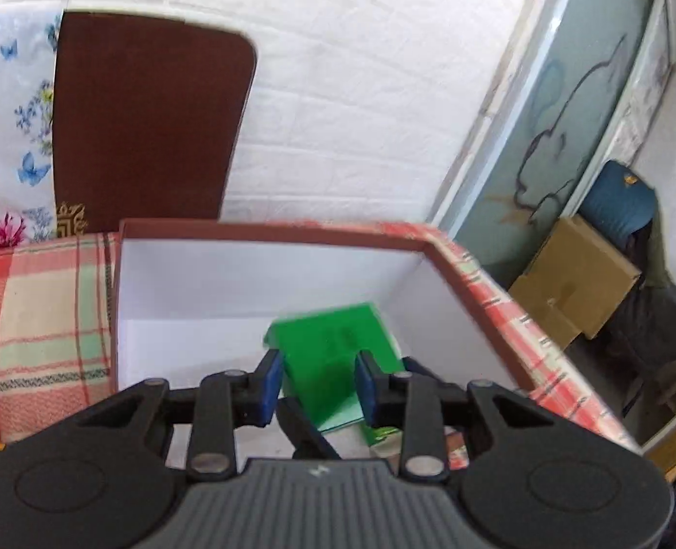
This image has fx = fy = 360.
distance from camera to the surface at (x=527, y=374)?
Approx. 24.8cm
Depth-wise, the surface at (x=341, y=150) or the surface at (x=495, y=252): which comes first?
The surface at (x=341, y=150)
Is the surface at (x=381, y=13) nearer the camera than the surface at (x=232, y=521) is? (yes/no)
No
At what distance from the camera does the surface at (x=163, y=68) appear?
Approx. 27.5cm
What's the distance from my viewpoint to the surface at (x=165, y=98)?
Approx. 29.6cm
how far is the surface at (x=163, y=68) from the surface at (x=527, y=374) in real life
Approx. 41.4cm
